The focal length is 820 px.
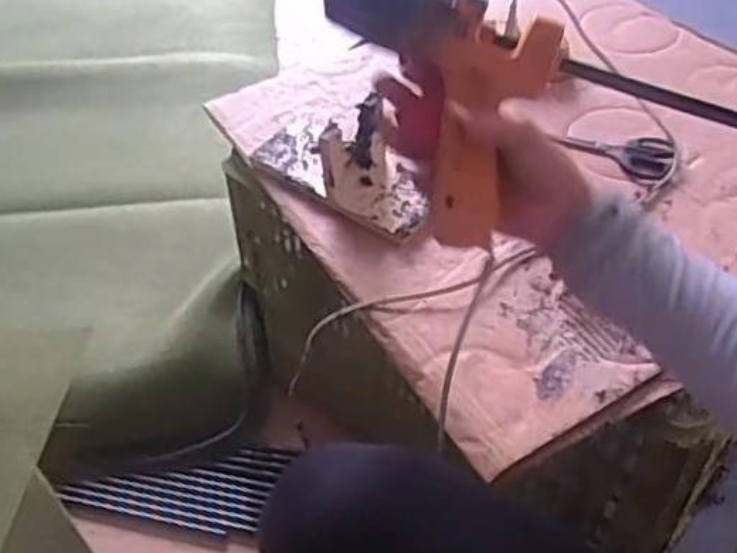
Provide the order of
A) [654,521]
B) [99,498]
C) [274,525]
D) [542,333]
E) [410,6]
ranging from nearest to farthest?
[274,525], [410,6], [542,333], [654,521], [99,498]

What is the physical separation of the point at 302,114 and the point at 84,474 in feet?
1.613

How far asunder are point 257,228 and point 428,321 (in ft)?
1.022

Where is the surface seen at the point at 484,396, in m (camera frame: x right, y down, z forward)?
(0.090, 0.094, 0.637)

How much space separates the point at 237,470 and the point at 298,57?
0.867 metres

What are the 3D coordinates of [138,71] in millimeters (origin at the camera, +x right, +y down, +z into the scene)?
(-401, -357, 1444)

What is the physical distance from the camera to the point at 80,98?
138.1 centimetres

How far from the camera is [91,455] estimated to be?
0.966m

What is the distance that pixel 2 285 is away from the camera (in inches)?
43.59

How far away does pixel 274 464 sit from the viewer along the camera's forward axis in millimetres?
986

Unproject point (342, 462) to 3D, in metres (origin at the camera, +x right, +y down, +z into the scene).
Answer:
(-0.015, 0.110, 0.481)

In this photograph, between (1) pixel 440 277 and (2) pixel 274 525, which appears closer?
(2) pixel 274 525

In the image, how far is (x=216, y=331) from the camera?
1.016m

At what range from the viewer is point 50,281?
1116 millimetres

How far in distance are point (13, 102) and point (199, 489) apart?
775 mm

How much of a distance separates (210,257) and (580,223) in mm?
681

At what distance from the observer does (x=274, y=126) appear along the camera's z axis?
2.937ft

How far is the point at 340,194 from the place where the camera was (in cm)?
78.0

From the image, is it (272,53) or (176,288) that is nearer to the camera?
(176,288)

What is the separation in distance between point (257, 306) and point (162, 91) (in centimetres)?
54.1

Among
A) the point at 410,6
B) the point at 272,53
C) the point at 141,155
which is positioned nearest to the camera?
the point at 410,6

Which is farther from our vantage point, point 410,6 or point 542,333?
point 542,333

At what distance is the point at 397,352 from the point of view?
0.677 metres
